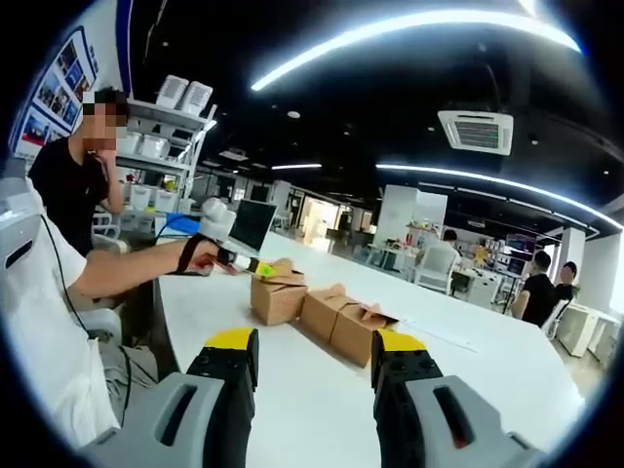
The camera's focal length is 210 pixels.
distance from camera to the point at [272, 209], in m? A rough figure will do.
0.92 metres

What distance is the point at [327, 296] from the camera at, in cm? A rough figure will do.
44 centimetres

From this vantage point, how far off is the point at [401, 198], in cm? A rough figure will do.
501 centimetres

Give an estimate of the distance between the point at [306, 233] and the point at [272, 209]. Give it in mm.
4350 millimetres

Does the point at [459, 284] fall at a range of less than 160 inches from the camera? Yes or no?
Yes

